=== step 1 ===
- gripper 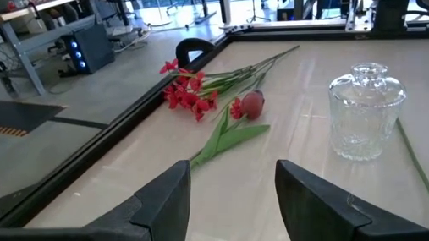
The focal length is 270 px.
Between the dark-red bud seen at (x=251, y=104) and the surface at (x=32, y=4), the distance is 301.9 cm.
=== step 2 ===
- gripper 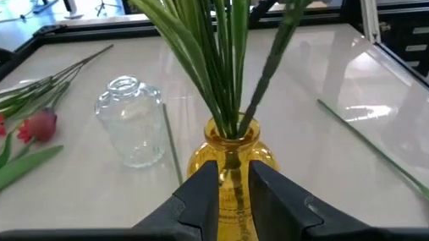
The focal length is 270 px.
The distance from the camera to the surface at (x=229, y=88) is 13.3 cm.
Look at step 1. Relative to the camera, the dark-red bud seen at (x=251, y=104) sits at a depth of 40.5 cm.
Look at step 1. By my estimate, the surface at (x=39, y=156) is 192.4 cm from the camera.
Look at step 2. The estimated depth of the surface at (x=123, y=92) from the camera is 27.6 cm.
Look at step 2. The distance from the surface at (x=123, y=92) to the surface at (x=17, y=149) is 19.3 cm.
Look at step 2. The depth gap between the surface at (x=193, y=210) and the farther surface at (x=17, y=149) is 28.4 cm.
